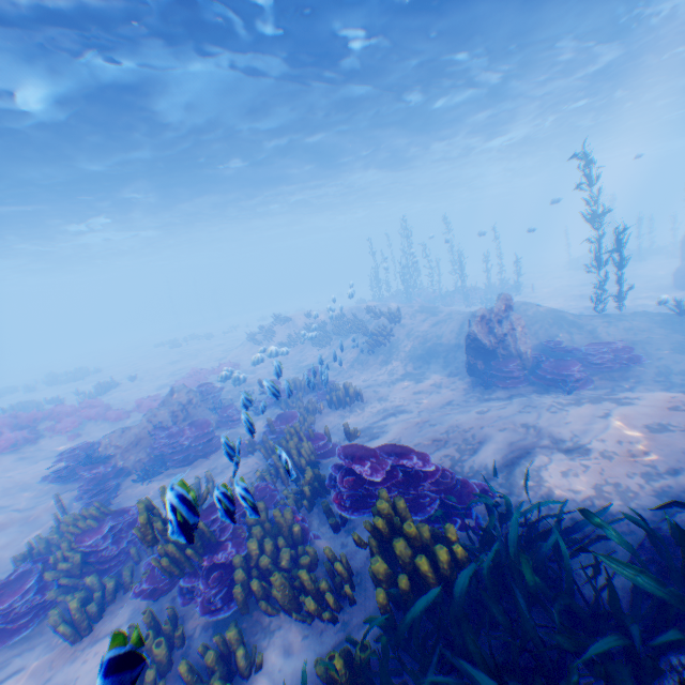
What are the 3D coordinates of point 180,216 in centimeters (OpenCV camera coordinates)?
(-1580, -1225, 3338)

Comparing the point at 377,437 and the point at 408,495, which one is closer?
the point at 408,495

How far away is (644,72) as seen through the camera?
21.0 metres

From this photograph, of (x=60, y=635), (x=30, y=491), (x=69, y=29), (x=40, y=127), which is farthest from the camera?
(x=40, y=127)

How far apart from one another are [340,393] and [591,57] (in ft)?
70.0

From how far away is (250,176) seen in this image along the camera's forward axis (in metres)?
25.3

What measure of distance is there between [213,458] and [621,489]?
10320mm

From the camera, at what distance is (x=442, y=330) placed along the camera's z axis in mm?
16391

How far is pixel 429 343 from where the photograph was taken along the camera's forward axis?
1634 centimetres

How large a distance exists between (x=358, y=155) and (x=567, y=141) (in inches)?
1006

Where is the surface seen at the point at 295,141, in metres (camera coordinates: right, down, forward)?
(-2.79, -12.02, 20.52)

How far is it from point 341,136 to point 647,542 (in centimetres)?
2324

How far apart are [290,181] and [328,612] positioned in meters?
30.3

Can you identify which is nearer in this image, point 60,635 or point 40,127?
point 60,635

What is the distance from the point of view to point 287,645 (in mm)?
4375

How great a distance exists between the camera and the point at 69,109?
12.8 meters

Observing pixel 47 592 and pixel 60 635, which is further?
pixel 47 592

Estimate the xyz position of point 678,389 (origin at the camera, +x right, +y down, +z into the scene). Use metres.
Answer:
(9.12, 1.26, 9.30)

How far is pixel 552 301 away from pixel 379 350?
13165 mm

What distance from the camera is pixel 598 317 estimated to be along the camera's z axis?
13.1 m

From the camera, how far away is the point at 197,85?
12953mm

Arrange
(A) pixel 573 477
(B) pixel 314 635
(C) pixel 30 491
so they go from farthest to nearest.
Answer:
(C) pixel 30 491, (A) pixel 573 477, (B) pixel 314 635

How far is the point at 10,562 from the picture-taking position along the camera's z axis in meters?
8.13
